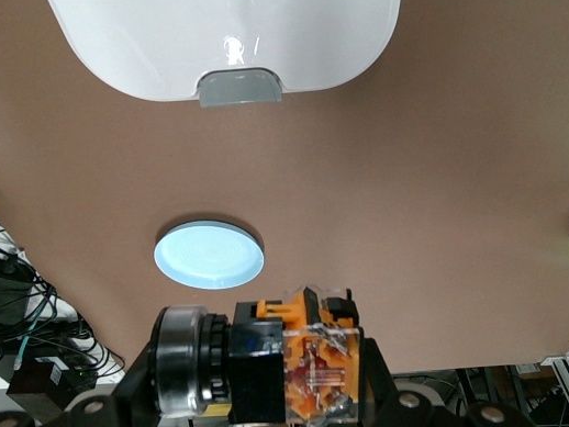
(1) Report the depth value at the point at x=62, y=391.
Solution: approx. 101.8 cm
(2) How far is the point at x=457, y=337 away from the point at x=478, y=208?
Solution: approx. 50.8 cm
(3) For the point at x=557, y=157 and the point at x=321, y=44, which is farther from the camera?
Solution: the point at x=557, y=157
